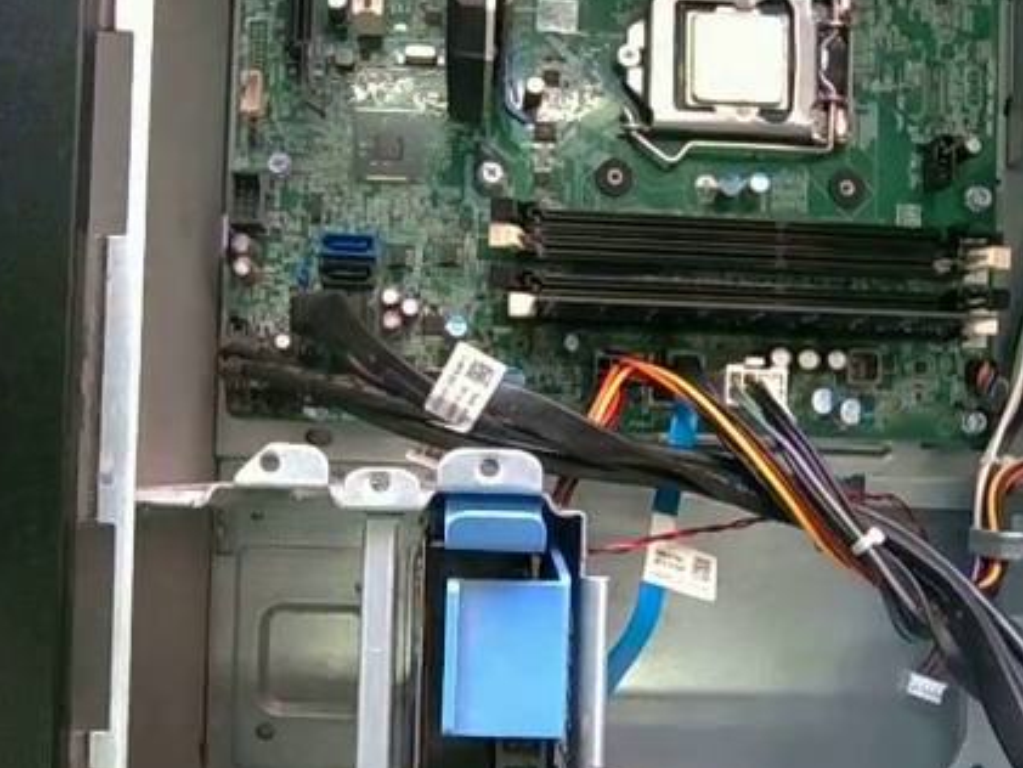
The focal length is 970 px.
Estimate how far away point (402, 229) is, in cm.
29.9
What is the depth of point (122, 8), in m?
0.15
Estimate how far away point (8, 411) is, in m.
0.14
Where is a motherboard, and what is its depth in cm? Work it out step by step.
Location: (584, 117)
Endpoints: (229, 156), (995, 156)
Size in pixels = 995 - 229 = 766 px
True size ≈ 24.4 cm
Distance from the camera = focal length · true size / size in pixels = 970 · 24.4 / 766 = 30.9 cm
